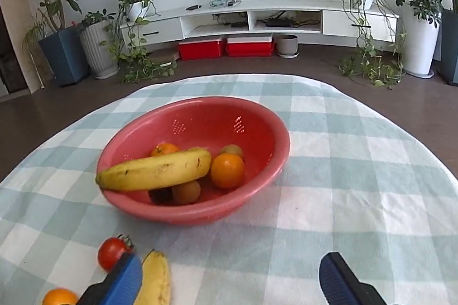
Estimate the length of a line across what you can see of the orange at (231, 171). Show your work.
Real span ≈ 3.4 cm
Opposite edges: (210, 168), (244, 173)
Apparent span = √((244 − 210)² + (173 − 168)²) = 34 px
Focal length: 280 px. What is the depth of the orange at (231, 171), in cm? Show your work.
Depth = focal length × real span ÷ apparent span = 280 × 3.4 ÷ 34 = 28.0 cm
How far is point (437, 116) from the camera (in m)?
1.216
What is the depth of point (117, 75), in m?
2.094
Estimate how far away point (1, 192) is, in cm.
34.4
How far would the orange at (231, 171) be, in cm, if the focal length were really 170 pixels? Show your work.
Depth = focal length × real span ÷ apparent span = 170 × 3.4 ÷ 34 = 17.0 cm
